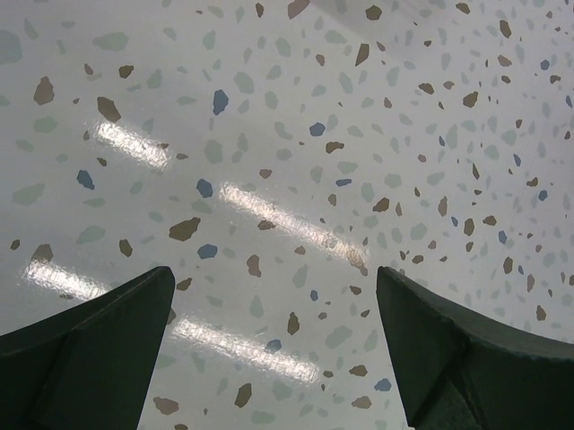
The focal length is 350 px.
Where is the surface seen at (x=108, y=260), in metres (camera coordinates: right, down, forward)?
(-0.138, 0.032, 0.260)

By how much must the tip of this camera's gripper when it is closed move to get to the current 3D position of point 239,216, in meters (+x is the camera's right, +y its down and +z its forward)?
(-0.037, -0.026, 0.145)

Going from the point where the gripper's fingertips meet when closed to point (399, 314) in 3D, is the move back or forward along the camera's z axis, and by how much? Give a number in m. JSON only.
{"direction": "back", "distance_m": 0.030}

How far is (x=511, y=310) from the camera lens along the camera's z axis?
39.0cm

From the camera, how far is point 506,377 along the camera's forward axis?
6.1cm

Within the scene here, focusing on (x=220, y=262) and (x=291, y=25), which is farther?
(x=291, y=25)

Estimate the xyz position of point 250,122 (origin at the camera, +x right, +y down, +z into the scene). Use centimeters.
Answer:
(-3.6, -8.1, 29.8)

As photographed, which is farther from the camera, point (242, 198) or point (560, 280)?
point (560, 280)

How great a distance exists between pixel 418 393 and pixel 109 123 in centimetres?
26.8

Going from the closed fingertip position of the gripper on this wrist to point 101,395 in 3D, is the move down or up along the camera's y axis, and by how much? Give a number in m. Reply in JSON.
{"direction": "down", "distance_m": 0.023}

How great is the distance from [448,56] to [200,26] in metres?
0.256

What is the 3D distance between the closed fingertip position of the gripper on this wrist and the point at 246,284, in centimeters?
15.2

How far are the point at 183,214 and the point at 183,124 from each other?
0.073 meters

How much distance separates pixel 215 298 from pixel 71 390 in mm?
208

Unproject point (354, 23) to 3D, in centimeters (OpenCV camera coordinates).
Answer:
(5.9, -18.6, 33.2)

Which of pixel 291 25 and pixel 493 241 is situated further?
pixel 493 241

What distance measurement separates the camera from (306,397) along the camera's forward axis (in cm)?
30.9

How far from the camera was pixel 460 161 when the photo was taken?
1.214 ft

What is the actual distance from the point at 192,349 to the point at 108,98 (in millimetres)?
206

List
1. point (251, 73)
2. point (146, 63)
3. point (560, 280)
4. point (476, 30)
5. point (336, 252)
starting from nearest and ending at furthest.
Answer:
point (146, 63), point (251, 73), point (336, 252), point (476, 30), point (560, 280)

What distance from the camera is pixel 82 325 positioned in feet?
0.279

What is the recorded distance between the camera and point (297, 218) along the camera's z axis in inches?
12.18

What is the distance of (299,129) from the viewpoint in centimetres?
31.1

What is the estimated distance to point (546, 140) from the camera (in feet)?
1.356

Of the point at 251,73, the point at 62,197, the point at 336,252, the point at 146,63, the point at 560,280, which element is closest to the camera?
the point at 62,197

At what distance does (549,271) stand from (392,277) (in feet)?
1.284

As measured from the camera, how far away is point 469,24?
37.8 centimetres
